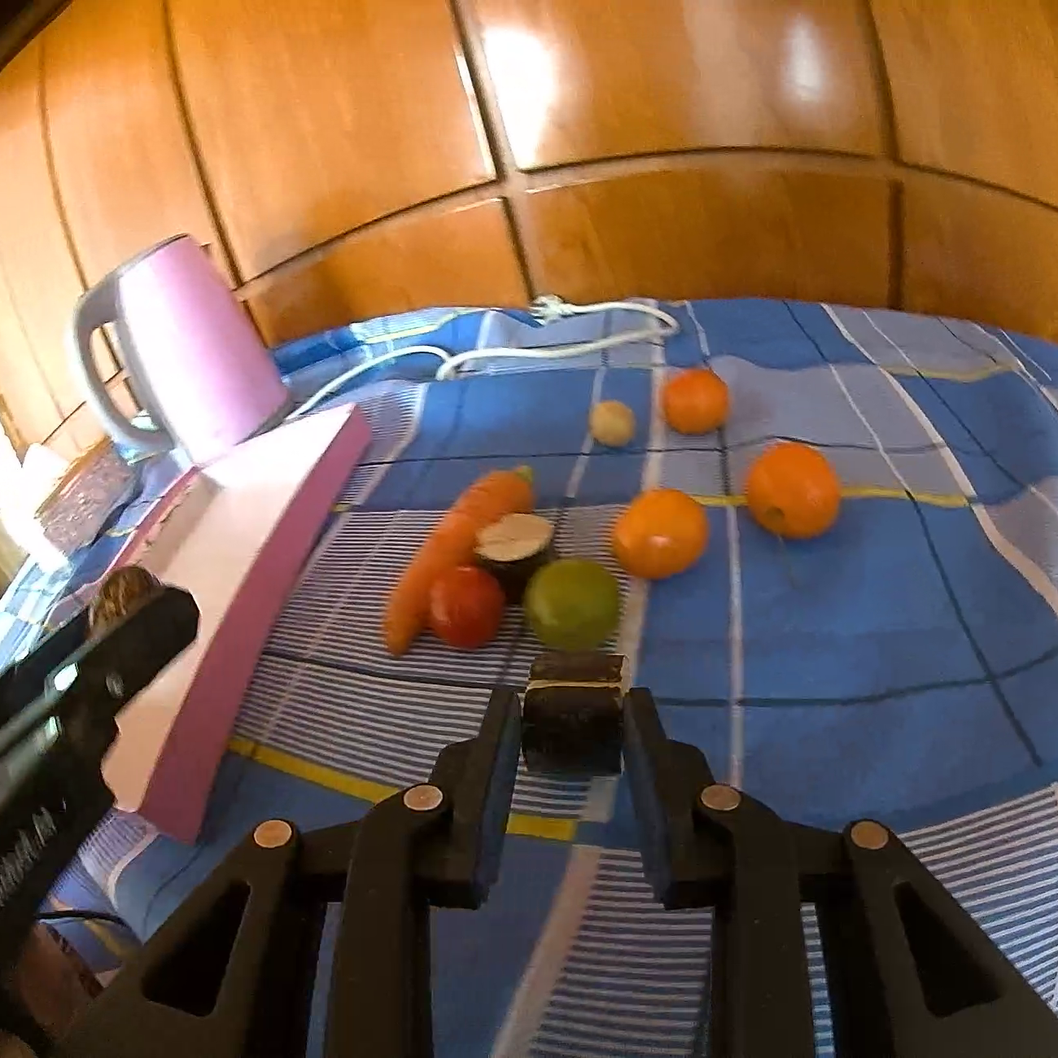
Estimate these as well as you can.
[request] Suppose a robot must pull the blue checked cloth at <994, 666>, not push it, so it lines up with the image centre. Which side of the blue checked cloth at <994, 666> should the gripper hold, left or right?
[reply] left
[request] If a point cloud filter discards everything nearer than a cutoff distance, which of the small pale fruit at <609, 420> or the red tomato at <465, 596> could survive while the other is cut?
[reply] the small pale fruit
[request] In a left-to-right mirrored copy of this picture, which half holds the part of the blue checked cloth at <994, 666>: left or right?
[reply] left
